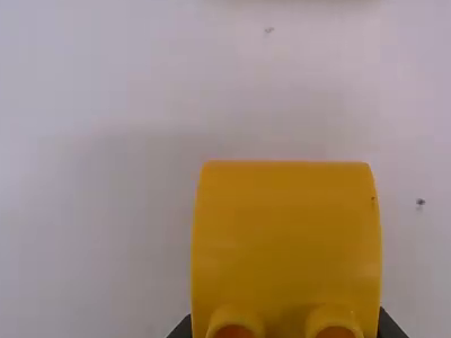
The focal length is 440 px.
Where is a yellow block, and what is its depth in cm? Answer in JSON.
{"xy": [288, 241], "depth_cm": 7.4}
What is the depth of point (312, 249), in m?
0.074
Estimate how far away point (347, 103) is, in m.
0.116
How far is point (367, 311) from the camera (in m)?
0.075
